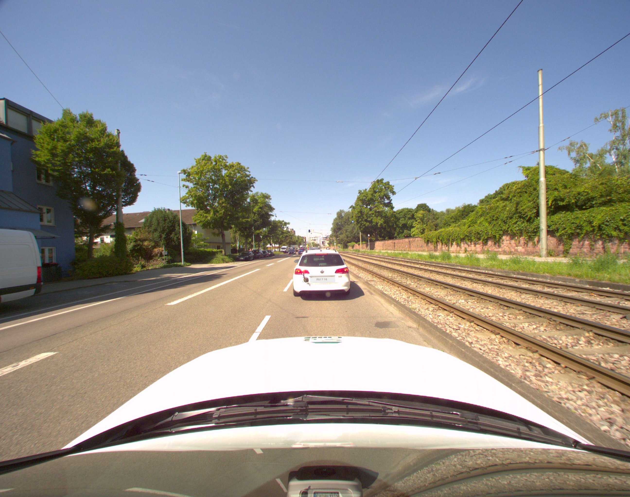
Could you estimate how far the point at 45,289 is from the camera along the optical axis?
333 inches

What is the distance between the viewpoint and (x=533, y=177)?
16876mm

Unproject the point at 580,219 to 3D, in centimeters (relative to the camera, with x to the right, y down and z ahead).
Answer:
(1443, -151, 1302)

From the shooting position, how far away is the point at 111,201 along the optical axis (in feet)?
55.0

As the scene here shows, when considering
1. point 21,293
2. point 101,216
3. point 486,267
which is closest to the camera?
point 21,293

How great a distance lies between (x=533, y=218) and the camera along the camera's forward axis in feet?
50.9

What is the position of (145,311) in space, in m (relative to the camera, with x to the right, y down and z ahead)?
(-4.37, 1.60, 5.94)

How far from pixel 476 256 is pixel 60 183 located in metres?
26.9

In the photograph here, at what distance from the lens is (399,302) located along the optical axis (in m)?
5.64

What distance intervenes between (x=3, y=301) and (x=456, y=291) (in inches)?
553

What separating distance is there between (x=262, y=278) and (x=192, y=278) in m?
5.62

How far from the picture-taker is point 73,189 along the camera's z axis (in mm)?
15005

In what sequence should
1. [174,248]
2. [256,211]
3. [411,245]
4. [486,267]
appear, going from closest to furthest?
1. [486,267]
2. [174,248]
3. [411,245]
4. [256,211]

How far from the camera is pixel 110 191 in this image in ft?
52.8

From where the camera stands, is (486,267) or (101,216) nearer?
(486,267)

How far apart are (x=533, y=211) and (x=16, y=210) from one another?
29.8 metres

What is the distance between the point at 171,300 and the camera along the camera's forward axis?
725cm

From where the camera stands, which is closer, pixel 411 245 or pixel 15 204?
pixel 15 204

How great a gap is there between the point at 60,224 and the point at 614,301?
91.0 ft

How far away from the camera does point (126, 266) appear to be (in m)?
17.4

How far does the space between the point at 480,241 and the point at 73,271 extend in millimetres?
32671

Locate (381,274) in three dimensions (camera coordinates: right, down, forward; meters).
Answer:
(3.28, 1.42, 12.52)

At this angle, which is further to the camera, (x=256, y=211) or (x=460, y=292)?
(x=256, y=211)
